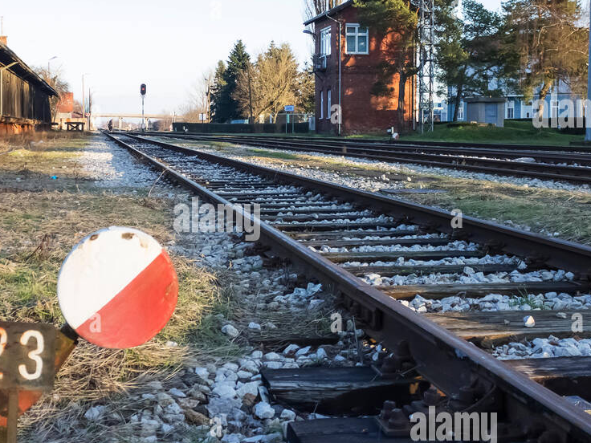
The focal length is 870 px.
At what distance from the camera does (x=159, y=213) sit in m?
8.74

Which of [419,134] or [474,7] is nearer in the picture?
[419,134]

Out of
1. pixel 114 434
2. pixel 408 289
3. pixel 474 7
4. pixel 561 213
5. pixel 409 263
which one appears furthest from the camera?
pixel 474 7

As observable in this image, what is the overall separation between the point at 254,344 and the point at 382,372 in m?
0.80

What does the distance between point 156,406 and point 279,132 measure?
186ft

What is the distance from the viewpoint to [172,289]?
203 cm

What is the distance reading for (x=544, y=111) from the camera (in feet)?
201

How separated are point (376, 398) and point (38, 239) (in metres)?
4.02

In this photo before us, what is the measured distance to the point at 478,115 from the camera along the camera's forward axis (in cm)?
6605

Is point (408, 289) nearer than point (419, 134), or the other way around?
point (408, 289)

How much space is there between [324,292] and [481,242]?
2090 mm

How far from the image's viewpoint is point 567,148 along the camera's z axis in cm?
2370

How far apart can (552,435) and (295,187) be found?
9.06m

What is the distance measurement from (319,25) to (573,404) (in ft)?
180

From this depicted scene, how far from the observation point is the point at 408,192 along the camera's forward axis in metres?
10.9

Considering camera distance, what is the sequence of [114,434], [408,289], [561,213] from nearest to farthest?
[114,434] → [408,289] → [561,213]

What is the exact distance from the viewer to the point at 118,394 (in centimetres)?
317

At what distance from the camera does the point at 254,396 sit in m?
3.22

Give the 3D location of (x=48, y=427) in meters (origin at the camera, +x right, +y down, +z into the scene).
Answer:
(-0.83, 0.69, 2.83)

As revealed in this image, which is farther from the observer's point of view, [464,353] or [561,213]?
[561,213]

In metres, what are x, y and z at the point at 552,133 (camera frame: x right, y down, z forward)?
(11.28, -3.85, 39.60)

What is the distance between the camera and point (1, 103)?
103 feet

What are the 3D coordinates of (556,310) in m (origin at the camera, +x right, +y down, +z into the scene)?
(1.26, 0.44, 4.34)
